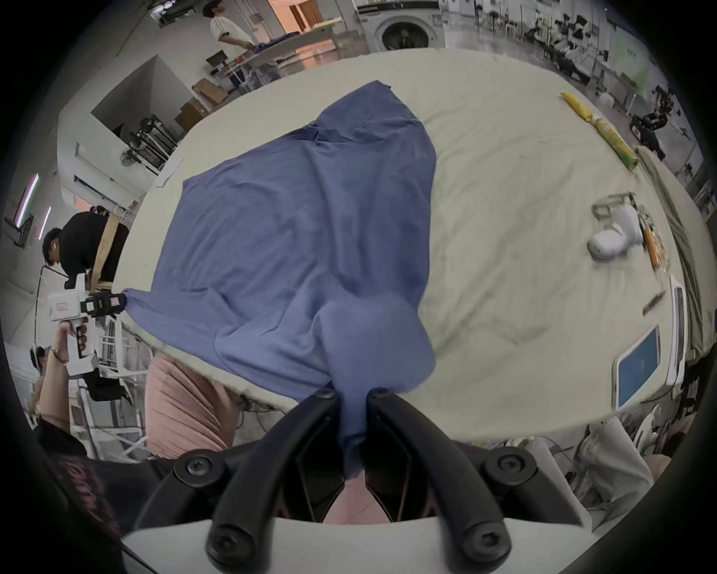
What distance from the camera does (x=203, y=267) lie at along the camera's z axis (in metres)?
0.325

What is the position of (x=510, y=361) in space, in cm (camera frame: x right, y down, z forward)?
(16.2, 8.0, 18.1)

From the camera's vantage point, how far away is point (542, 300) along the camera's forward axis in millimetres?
184

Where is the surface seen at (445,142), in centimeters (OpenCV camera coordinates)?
(14.0, -23.5, 27.3)

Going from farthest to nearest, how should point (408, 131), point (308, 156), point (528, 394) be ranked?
point (308, 156), point (408, 131), point (528, 394)

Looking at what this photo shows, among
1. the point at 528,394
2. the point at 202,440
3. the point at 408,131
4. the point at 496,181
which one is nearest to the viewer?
the point at 528,394

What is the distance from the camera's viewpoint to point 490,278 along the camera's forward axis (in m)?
0.210

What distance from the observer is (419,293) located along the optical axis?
227 mm

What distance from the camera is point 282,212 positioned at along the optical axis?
30.7cm

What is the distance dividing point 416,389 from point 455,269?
0.138 metres

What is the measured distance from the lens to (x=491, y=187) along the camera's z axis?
0.772ft

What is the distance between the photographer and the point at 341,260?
0.252 meters

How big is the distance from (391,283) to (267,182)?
0.309 metres

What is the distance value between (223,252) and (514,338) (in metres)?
0.444

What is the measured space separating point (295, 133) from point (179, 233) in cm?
37.4

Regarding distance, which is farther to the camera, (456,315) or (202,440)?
(202,440)

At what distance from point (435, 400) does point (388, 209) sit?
230mm

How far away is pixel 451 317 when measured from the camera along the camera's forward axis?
0.213 m

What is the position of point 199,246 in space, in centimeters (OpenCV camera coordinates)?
(-32.6, -8.5, 34.9)

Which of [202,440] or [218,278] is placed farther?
[202,440]

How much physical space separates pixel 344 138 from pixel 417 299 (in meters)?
0.299

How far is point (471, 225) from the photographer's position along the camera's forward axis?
231 millimetres

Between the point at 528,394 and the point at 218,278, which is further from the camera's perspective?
the point at 218,278
